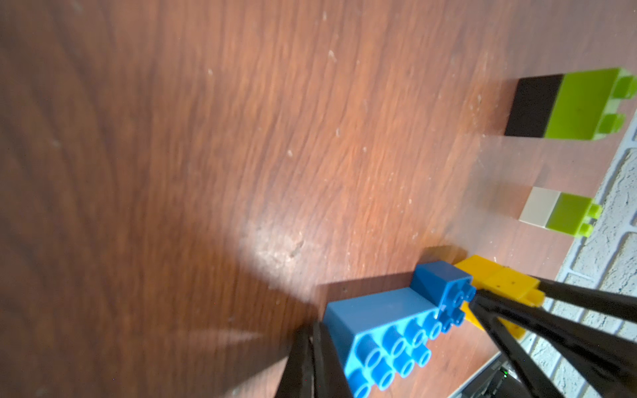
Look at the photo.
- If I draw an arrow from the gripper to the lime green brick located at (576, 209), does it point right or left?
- Right
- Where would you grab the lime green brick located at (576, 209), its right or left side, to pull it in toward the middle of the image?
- Left
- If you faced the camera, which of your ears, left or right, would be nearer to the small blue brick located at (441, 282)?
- Left
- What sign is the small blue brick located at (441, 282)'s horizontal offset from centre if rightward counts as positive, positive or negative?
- Positive
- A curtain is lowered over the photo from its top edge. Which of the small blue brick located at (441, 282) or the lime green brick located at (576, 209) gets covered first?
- The lime green brick
